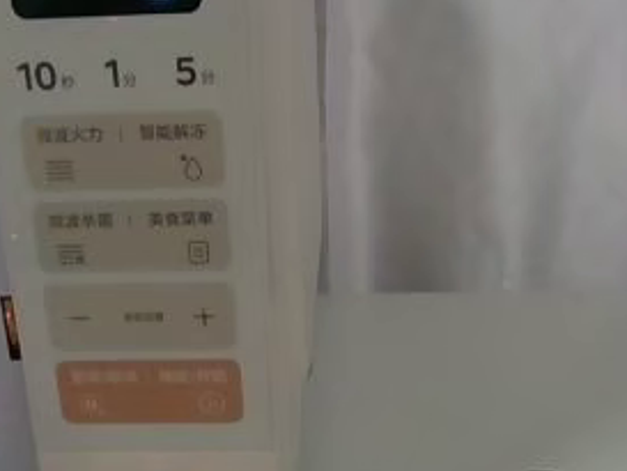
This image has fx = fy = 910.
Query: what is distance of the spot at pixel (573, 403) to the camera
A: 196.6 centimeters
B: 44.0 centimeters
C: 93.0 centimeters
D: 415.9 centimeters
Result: B
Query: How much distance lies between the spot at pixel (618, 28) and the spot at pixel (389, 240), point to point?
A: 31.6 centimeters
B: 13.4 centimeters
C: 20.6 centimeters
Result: C
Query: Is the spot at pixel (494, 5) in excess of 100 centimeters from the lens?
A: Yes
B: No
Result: B
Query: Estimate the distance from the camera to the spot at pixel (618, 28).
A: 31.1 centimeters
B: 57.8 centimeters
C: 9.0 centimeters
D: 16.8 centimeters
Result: B
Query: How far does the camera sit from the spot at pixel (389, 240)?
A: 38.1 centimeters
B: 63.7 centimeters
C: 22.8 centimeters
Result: B
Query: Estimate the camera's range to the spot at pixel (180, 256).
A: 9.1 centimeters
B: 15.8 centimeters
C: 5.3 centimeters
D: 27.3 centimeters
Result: D
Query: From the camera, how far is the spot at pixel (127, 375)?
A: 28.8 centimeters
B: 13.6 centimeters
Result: A
